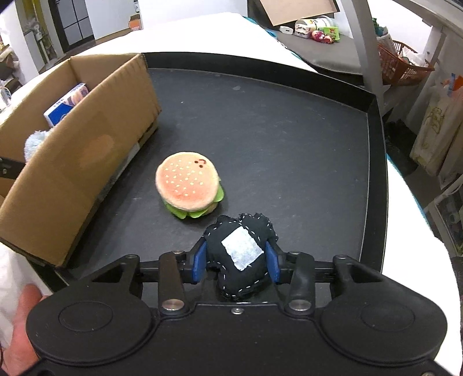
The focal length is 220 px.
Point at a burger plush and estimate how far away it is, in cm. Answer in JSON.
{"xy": [187, 184], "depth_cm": 16.3}
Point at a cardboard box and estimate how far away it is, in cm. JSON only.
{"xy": [72, 162], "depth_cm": 12.6}
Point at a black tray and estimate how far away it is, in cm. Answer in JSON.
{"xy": [289, 138], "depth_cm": 22.7}
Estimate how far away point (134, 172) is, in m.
0.207
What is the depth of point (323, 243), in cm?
16.8
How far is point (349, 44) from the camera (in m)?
0.552
